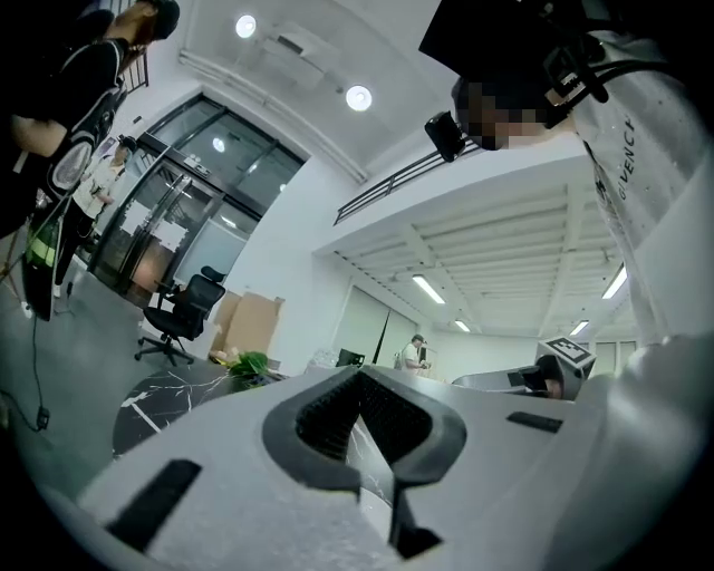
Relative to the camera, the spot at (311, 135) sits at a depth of 3.019 m.
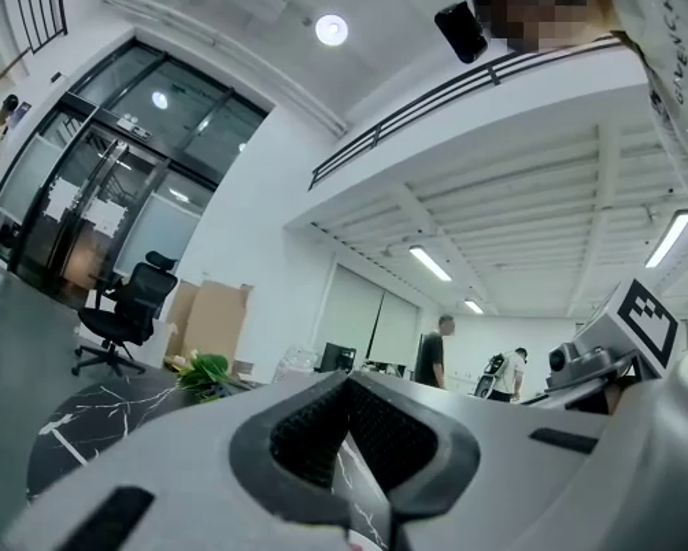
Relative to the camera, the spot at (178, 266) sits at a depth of 2.295 m.
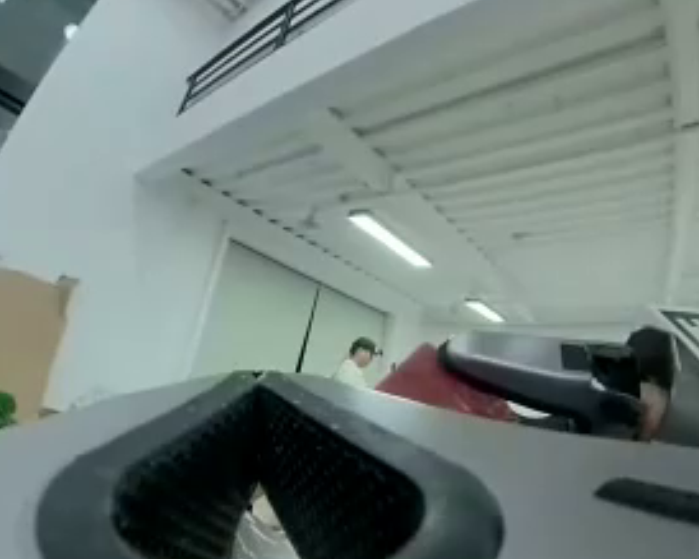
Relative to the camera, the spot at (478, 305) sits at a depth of 5.076 m.
